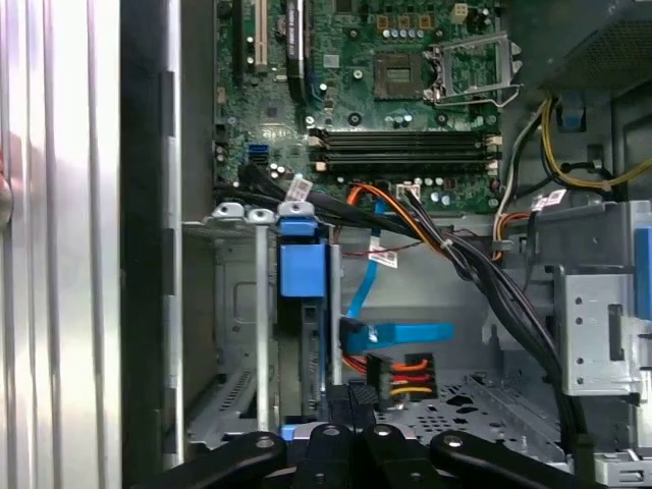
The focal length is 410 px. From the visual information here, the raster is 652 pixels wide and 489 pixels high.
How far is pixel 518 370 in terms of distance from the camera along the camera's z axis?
32.8 centimetres

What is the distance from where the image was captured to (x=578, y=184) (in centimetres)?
31.2

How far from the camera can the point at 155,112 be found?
18.9 cm

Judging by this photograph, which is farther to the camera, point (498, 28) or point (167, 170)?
point (498, 28)

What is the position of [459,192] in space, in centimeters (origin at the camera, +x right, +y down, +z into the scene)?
(11.8, -4.9, 34.9)

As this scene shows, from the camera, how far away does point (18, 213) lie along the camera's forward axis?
363mm

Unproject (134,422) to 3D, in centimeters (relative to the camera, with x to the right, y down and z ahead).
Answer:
(-8.8, 8.1, 18.6)

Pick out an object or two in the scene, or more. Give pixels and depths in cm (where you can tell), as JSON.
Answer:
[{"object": "flat glossy blue ribbon cable", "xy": [397, 332]}, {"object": "black plug", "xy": [379, 369], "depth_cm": 18.3}]

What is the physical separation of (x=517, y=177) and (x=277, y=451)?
0.324 m

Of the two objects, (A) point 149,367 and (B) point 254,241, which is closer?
(A) point 149,367

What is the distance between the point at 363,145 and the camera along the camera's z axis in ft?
1.113

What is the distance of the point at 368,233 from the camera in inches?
13.89

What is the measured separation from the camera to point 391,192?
0.332m

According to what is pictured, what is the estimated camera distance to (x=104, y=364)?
0.364 m

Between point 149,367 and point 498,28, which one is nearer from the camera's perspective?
point 149,367

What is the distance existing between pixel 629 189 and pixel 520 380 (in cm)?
18.5

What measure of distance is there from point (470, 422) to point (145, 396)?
207mm

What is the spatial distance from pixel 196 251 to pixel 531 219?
9.51 inches
